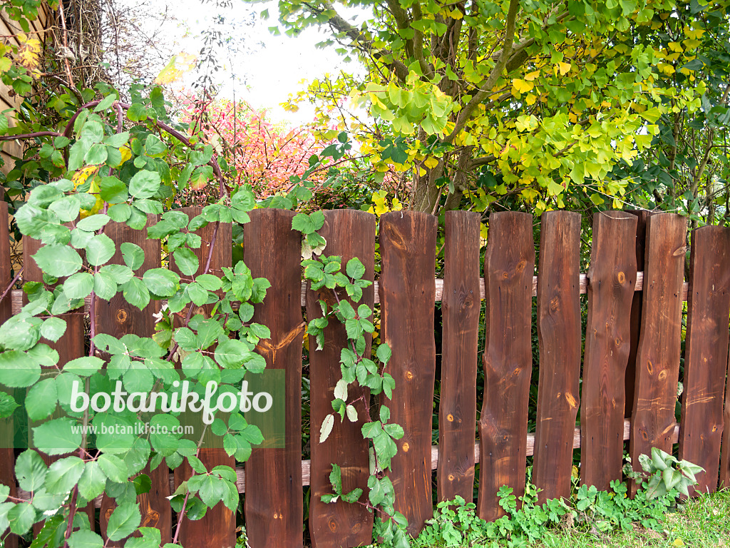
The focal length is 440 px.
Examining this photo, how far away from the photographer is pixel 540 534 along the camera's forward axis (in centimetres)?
195

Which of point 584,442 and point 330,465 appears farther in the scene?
point 584,442

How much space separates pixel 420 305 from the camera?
1.84 meters

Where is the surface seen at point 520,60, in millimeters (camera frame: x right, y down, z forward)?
(817, -1120, 2311)

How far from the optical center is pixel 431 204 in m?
2.54

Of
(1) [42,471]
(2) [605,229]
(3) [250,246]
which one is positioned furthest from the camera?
(2) [605,229]

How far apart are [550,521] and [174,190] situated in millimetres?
2178

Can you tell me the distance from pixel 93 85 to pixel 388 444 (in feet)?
9.43

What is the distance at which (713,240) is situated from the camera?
7.30ft

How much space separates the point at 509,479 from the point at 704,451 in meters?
1.17

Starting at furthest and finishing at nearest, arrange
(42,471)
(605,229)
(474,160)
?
(474,160)
(605,229)
(42,471)

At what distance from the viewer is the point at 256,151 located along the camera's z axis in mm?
3822

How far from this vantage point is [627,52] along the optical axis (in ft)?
7.44

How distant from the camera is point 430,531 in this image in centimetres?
189

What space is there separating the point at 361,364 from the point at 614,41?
228cm

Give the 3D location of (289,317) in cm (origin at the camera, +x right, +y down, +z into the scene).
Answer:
(-29, 17, 171)

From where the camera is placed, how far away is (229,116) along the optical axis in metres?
4.02

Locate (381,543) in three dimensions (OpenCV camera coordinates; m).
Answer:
(0.07, 1.11, 1.82)

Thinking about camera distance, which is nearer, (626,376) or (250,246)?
(250,246)

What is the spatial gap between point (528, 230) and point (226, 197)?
127 centimetres

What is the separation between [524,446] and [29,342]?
6.23 feet

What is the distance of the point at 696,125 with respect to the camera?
2.42 metres

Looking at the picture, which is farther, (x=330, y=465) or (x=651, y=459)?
(x=651, y=459)
